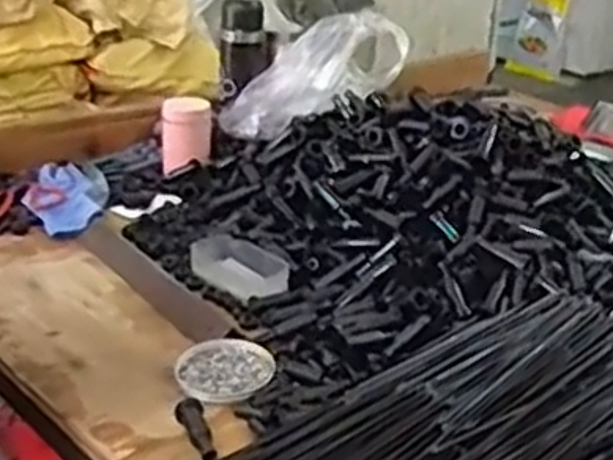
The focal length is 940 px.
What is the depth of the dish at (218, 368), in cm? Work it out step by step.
Endpoints: (173, 370), (276, 370)
Real span: about 9.9 cm
Apparent span = 276 - 173 = 103 px
Depth = focal length * real span / apparent span = 940 * 9.9 / 103 = 90.3 cm
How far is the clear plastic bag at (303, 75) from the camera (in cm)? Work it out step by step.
Endpoints: (218, 117), (409, 37)
Real span: about 29.6 cm
Apparent span = sqrt((409 - 218)^2 + (117 - 37)^2) = 207 px
Depth = focal length * real span / apparent span = 940 * 29.6 / 207 = 134.4 cm
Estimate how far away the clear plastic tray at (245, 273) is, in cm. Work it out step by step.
Endpoints: (190, 248), (287, 290)
Real span: about 12.1 cm
Apparent span = sqrt((287 - 190)^2 + (290 - 248)^2) = 106 px
Depth = focal length * real span / apparent span = 940 * 12.1 / 106 = 107.3 cm
